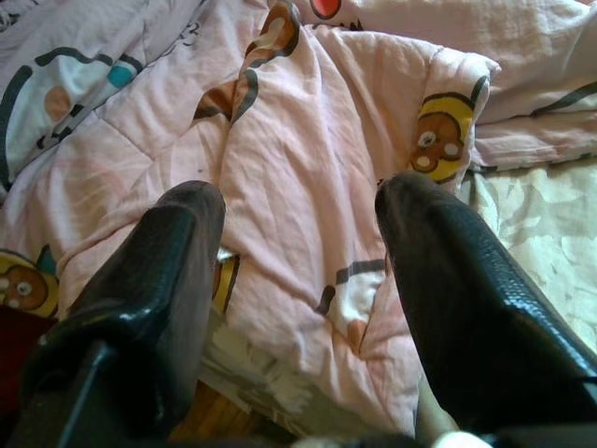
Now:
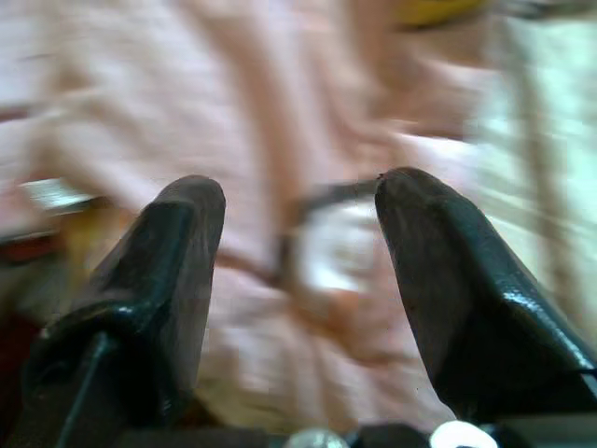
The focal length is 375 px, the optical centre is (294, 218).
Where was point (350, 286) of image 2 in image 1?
[363, 319]
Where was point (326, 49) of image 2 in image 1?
[363, 189]
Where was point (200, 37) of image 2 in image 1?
[299, 178]
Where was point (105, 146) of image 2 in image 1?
[247, 230]
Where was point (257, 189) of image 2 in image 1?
[319, 261]
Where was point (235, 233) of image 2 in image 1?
[306, 283]
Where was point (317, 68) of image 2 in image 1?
[357, 199]
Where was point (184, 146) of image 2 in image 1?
[285, 234]
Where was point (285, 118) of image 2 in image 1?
[338, 224]
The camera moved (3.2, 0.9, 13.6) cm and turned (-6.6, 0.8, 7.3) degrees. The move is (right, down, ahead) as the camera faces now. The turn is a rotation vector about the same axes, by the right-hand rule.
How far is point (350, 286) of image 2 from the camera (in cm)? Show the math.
In image 1: (363, 319)
Lens distortion: small
With the camera's turn undone = (363, 319) rotated by (6.6, -0.8, -7.3) degrees = (365, 265)
Parallax in y = 265 − 286 = -21 px
Pixels from centre = 265 − 218 = 47 px
Depth = (focal length × move down − pixels from centre × move ahead) / parallax = (375 × 0.9 − 47 × 13.6) / (-21) = (337.5 − 639.2) / (-21) = -301.7 / (-21) = 14.4 cm
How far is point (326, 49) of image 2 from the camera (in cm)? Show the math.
In image 1: (363, 189)
Lens distortion: small
With the camera's turn undone = (363, 189) rotated by (6.6, -0.8, -7.3) degrees = (352, 137)
Parallax in y = 137 − 49 = 88 px
Pixels from centre = 137 − 218 = -81 px
Depth = (focal length × move down − pixels from centre × move ahead) / parallax = (375 × 0.9 − (-81) × 13.6) / 88 = (337.5 − (-1101.6)) / 88 = 1439.1 / 88 = 16.4 cm
